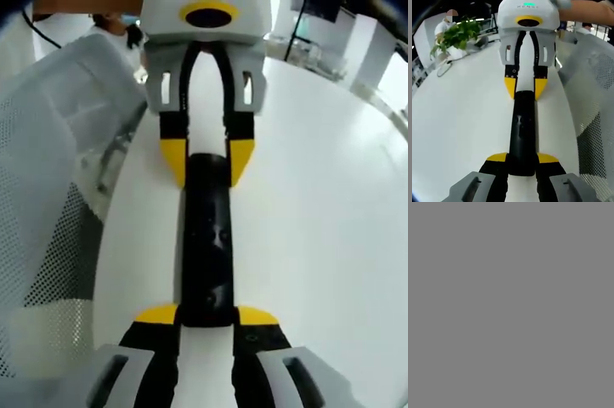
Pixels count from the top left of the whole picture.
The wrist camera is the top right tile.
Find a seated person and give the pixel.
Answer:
[447, 27]

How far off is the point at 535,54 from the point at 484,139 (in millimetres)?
171

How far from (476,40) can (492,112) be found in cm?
61.9

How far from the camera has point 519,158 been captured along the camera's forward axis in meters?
0.099

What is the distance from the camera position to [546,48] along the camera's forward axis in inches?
4.66

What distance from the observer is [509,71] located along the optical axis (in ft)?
0.492

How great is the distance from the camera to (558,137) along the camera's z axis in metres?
0.125

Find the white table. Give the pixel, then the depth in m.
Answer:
(459, 127), 0.166 m

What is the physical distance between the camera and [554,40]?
10.6 centimetres

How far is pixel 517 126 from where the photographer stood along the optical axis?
13.1 centimetres

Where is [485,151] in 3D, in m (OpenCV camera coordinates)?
(-0.049, 0.083, 0.130)

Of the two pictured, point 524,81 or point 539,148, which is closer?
point 539,148

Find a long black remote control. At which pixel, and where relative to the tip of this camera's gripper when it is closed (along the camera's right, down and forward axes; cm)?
[522, 131], offset (0.1, -1.7, 0.4)

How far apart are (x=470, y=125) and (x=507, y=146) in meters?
0.090

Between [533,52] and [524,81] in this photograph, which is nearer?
[524,81]

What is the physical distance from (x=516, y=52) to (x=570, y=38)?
386.8 centimetres

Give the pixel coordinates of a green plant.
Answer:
(459, 33)

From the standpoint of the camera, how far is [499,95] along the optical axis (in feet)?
0.664

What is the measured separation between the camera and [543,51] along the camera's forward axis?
12.3cm

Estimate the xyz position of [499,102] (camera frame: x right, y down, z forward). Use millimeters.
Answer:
(-28, 4, 190)
